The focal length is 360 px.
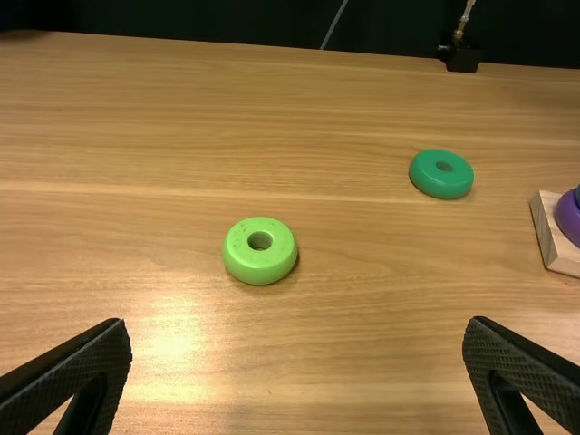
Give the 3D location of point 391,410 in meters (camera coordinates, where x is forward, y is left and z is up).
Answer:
(0.191, -0.054, -0.106)

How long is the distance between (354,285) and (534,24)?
0.622 m

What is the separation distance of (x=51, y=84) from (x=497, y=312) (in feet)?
1.684

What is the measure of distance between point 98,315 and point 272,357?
110 mm

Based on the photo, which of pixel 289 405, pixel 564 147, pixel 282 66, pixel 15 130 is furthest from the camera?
pixel 282 66

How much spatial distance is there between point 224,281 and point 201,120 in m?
0.212

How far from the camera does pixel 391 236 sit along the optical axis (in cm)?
28.5

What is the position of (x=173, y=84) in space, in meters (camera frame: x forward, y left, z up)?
(0.440, 0.149, 0.163)

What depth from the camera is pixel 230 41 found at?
56.9cm

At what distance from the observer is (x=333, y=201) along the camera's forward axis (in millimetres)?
309

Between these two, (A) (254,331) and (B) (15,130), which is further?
(B) (15,130)

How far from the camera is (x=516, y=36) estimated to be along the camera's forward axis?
60.2 cm

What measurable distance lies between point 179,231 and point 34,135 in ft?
0.666

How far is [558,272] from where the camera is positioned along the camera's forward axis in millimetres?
270

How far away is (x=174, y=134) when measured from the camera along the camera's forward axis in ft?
1.188

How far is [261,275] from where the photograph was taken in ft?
0.757

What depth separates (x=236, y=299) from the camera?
0.763 ft

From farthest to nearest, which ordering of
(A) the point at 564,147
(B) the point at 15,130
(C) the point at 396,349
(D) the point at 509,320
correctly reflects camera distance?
(A) the point at 564,147
(B) the point at 15,130
(D) the point at 509,320
(C) the point at 396,349

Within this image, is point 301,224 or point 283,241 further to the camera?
point 301,224

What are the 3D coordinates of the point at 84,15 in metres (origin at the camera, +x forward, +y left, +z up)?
(0.539, 0.320, 0.308)

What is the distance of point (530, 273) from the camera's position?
26.8cm

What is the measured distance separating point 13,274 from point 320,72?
1.394 feet

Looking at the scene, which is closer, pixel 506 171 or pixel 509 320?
pixel 509 320
